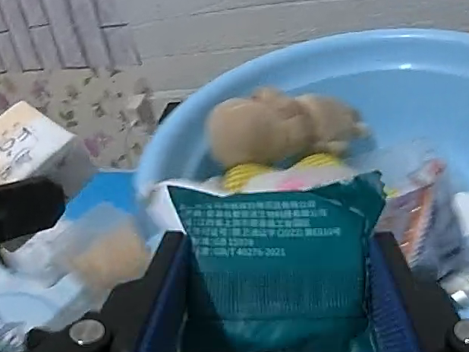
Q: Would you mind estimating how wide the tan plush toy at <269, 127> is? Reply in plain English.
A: It's about 0.040 metres across.
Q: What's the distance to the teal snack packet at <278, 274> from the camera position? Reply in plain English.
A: I'd say 0.117 metres.
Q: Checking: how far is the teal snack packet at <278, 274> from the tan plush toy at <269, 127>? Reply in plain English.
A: Somewhere around 0.159 metres.
